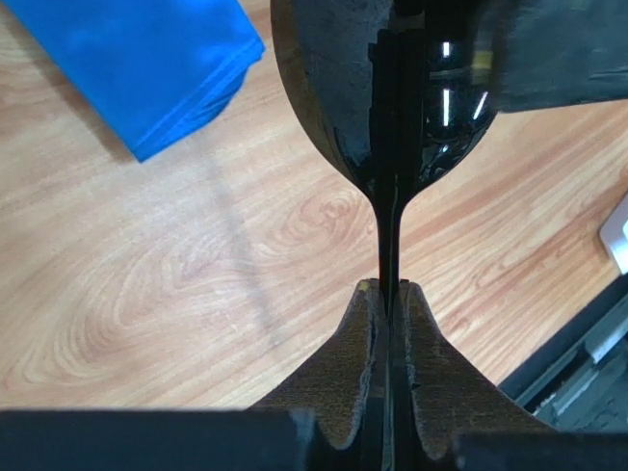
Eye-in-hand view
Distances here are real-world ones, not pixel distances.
The estimated distance from the spot at pixel (99, 98) to the spot at pixel (556, 102) is 21 centimetres.
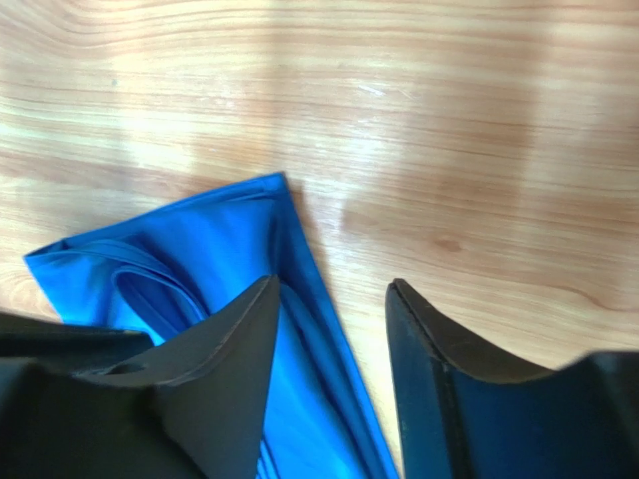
The estimated distance from the spot at pixel (481, 247) to the spot at pixel (413, 100) is 6 centimetres.
